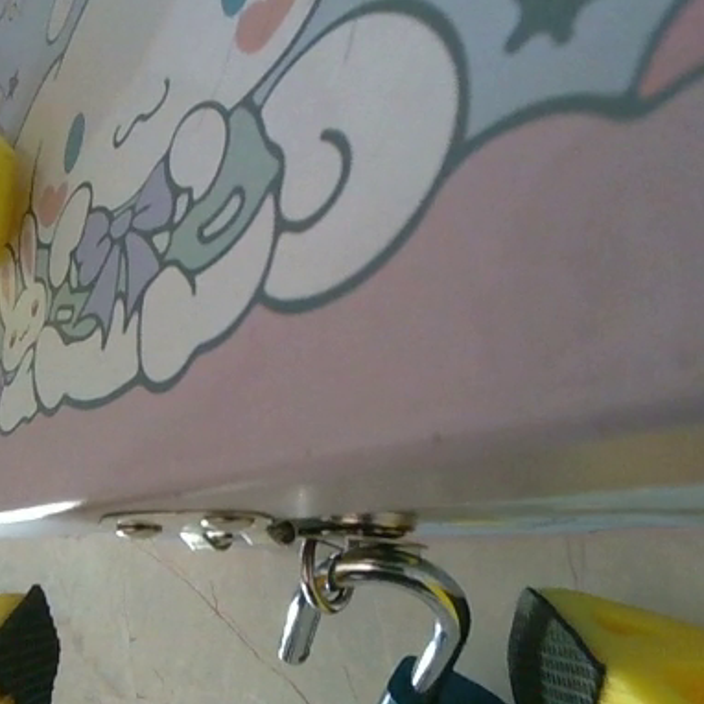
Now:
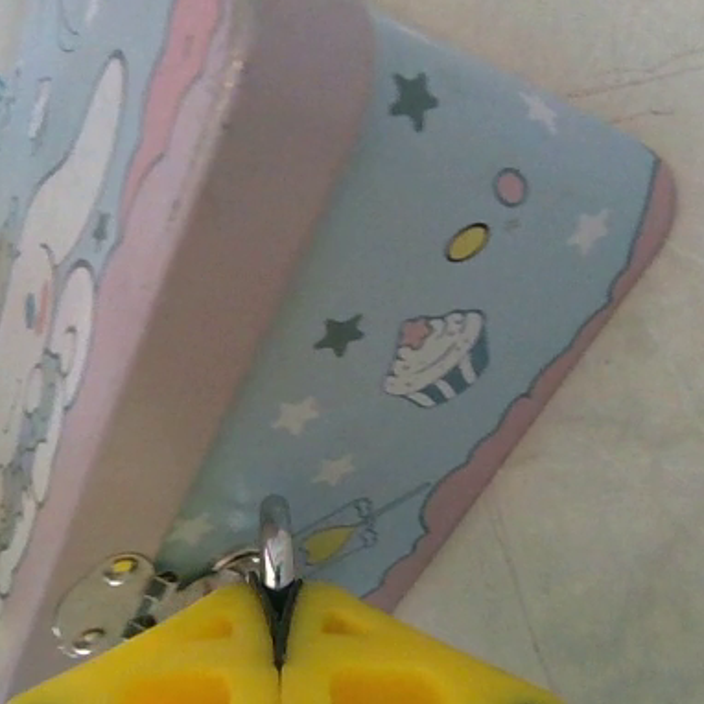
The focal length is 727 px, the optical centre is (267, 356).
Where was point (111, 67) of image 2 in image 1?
out of view
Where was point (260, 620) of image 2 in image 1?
on the gripper
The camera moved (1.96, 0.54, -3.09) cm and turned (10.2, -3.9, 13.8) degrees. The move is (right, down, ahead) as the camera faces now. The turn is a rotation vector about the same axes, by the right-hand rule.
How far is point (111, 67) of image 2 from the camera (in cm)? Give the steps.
Match in image 1: out of view, so can't triangulate
Estimated depth ≈ 9.6 cm
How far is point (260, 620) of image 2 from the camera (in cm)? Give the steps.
Match in image 1: it moves with the camera, so can't triangulate
Estimated depth ≈ 8.1 cm
